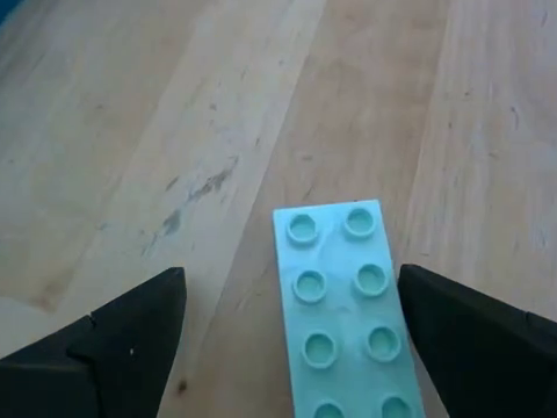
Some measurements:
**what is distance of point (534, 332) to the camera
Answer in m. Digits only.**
0.068

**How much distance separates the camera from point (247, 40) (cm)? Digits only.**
14.4

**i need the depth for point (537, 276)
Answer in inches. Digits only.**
4.4

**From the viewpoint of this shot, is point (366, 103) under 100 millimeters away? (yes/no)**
no

